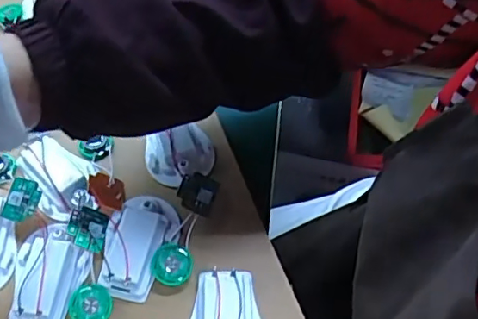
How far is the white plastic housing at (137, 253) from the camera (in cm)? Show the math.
Endpoints: (157, 197), (113, 297)
True span: about 7.9 cm
Span in the image = sqrt((157 - 113)^2 + (297 - 197)^2) = 109 px
Focal length: about 550 px
Distance = focal length * true span / span in the image = 550 * 7.9 / 109 = 39.9 cm
